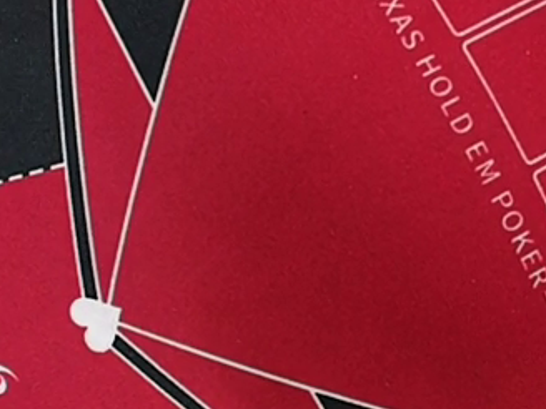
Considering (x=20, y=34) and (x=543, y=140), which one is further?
(x=20, y=34)

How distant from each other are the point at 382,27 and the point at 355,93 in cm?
1.9

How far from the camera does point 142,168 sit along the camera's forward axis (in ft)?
0.487

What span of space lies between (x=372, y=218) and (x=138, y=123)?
0.216ft

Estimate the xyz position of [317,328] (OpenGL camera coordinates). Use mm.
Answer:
(11, -32, -143)

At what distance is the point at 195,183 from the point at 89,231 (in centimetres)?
3.4

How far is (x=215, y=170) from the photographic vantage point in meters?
0.145

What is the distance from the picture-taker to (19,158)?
0.506ft

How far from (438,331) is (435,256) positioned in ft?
0.064

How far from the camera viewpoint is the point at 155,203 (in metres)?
0.148

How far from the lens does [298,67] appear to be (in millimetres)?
141

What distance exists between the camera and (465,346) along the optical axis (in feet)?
0.450

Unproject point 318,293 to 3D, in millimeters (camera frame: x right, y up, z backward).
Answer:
(12, -23, -142)

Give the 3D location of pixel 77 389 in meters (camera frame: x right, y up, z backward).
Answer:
(-0.058, -0.054, -0.155)

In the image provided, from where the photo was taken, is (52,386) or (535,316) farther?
(52,386)

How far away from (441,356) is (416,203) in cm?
4.0

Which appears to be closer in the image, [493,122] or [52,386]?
[493,122]

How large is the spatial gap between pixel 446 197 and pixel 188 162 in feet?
0.217

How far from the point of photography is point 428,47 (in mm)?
135

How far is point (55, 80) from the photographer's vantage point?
0.497ft

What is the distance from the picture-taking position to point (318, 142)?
0.462 ft
